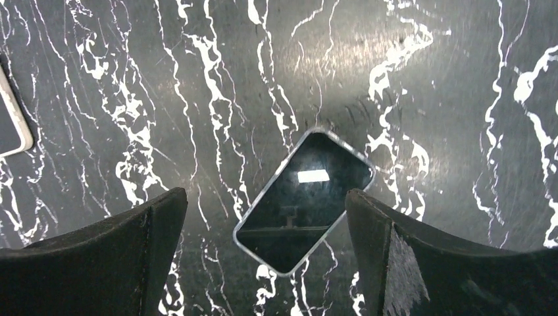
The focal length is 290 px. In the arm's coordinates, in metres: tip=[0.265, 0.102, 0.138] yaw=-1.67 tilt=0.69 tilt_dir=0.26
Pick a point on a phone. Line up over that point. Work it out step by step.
Phone: at (295, 213)
Going straight down, the gripper lands at: (306, 150)
Error right in the picture ≈ -0.010 m
Error up in the picture ≈ -0.065 m
Picture right, in the arm's axes = (cos(yaw), sin(yaw)) = (cos(-1.67), sin(-1.67)) = (-0.099, -0.995)
Picture up, in the arm's axes = (-sin(yaw), cos(yaw)) = (0.995, -0.099)
Move = error right * picture right + error up * picture up = -0.010 * (-0.099, -0.995) + (-0.065) * (0.995, -0.099) = (-0.064, 0.016) m
New position = tip + move = (0.265, 0.102) + (-0.064, 0.016) = (0.201, 0.118) m
Length of the move = sqrt((-0.064)^2 + 0.016^2) = 0.066 m
Lined up to begin with (within 0.02 m)? 0.066 >= 0.02, so no
